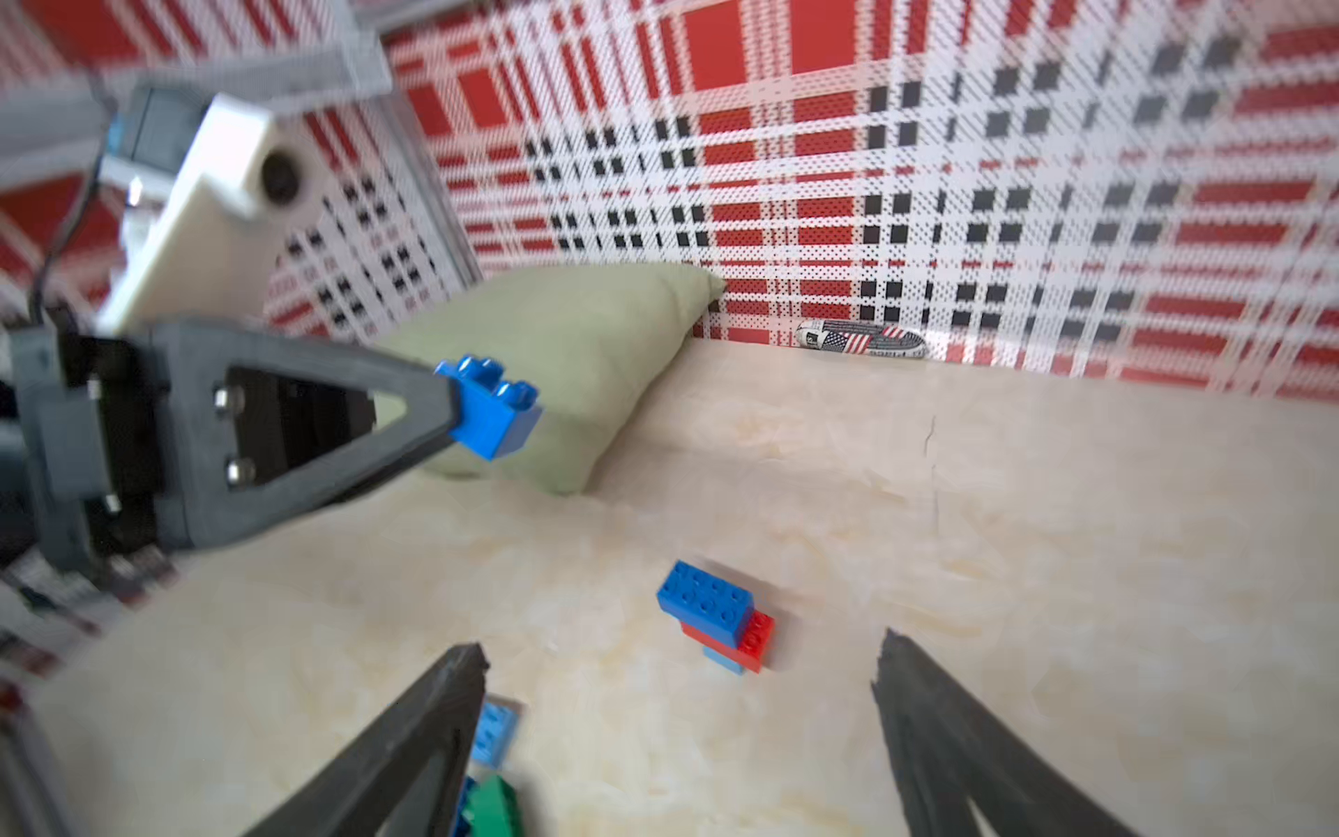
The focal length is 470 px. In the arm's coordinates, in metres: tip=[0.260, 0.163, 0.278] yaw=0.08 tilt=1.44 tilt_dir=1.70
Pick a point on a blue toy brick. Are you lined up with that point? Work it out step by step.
Blue toy brick: pixel (714, 612)
Where the gripper would land if lowered straight down: below the image
Error right in the image ~ -0.034 m
Error up in the image ~ 0.148 m
Image right, in the arm's axes = (cos(yaw), sin(yaw)) = (cos(0.08), sin(0.08)) = (0.997, 0.080)
Image up, in the arm's axes = (-sin(yaw), cos(yaw)) = (-0.080, 0.997)
Move = error right * image right + error up * image up = -0.034 * (0.997, 0.080) + 0.148 * (-0.080, 0.997) = (-0.046, 0.145) m
Target = tip + move = (0.260, 0.163) + (-0.046, 0.145) = (0.214, 0.308) m
Distance to move = sqrt((-0.046)**2 + 0.145**2) = 0.152 m
Lined up (within 0.02 m)? 0.152 >= 0.02, so no
